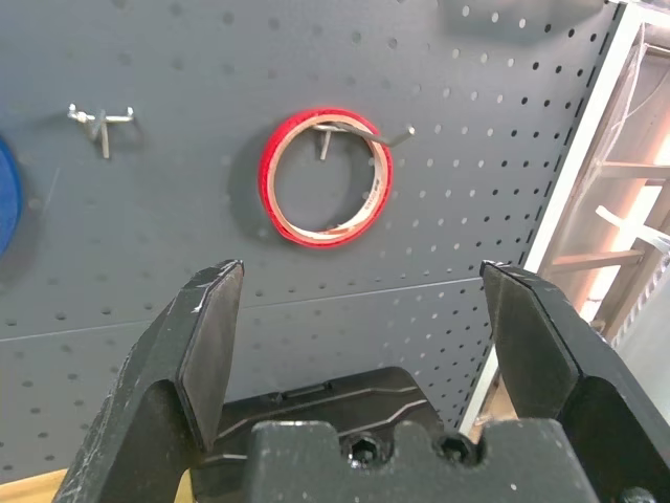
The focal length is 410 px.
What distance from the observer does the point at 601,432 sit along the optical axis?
2.98 inches

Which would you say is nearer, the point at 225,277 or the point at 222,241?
the point at 225,277

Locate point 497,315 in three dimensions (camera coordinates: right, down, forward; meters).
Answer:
(0.046, 0.019, 0.114)

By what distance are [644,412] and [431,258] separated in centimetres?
27.7

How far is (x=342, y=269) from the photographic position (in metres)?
0.31

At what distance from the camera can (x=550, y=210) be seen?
377mm

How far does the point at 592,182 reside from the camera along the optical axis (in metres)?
0.38

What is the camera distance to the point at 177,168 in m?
0.23

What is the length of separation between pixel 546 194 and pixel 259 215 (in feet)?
0.84

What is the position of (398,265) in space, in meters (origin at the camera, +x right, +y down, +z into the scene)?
(0.053, 0.014, 0.333)

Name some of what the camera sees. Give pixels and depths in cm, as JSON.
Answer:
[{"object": "red tape roll", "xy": [326, 176], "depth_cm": 27.4}, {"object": "board", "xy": [157, 262], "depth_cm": 25.5}]

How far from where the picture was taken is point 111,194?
22.8cm

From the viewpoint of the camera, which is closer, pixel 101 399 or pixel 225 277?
pixel 225 277

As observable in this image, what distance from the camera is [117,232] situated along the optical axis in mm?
237

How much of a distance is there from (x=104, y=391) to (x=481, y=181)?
31.5cm

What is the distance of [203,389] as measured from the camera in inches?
3.45

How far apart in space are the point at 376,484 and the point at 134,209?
0.735 ft

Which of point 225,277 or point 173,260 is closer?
point 225,277
